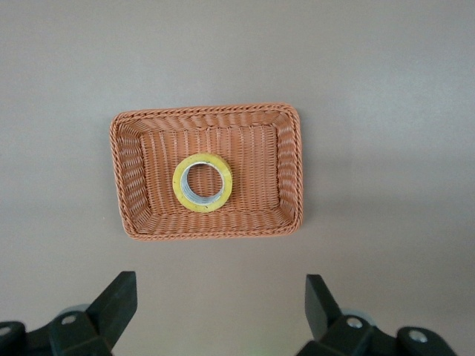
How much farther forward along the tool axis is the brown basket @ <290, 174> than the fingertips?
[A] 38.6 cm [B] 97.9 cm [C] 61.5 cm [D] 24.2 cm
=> [A]
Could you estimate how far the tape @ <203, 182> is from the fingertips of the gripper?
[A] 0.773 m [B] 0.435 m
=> [B]
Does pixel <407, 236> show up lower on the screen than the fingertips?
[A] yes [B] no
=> [B]
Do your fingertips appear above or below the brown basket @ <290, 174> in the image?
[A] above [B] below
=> [B]
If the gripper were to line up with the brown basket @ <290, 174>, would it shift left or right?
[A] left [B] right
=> [B]
